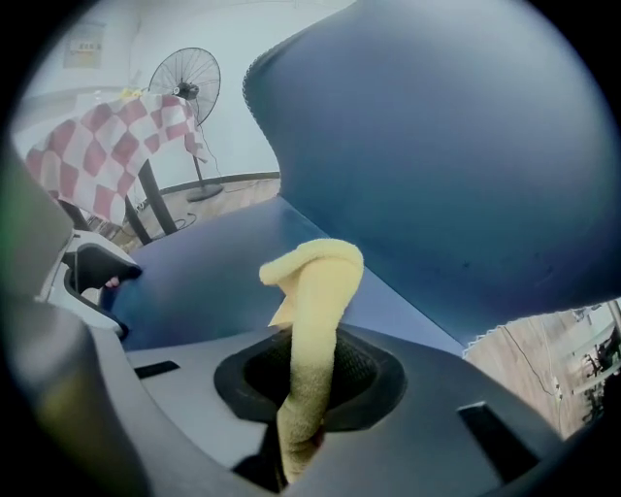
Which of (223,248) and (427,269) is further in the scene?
(223,248)

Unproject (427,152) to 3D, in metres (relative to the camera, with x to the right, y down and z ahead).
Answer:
(0.078, -0.066, 0.076)

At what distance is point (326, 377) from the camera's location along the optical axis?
76 mm

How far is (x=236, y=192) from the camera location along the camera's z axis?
1359 millimetres

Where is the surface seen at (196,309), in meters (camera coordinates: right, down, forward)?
(-0.122, 0.063, 0.121)

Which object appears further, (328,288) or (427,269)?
(427,269)

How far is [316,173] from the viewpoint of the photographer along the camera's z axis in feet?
0.595

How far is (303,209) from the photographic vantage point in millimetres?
243

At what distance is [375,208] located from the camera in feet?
0.446

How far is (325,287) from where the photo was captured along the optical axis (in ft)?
0.291

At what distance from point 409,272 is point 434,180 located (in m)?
0.087

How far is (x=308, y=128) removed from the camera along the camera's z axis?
15.1cm

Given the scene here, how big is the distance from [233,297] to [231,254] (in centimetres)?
6.4

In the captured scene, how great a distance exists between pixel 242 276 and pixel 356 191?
0.157 metres

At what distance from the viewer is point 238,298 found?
0.136 m

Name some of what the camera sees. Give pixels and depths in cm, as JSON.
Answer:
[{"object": "yellow cloth", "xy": [315, 290], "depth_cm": 8.7}]

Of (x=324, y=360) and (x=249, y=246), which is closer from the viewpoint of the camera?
(x=324, y=360)

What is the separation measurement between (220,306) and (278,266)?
90mm
